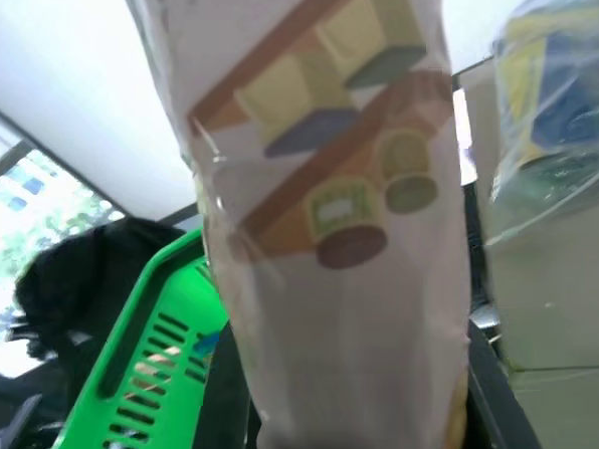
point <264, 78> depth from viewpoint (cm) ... 4.6
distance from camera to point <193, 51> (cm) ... 4.7
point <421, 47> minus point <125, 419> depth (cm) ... -28.6
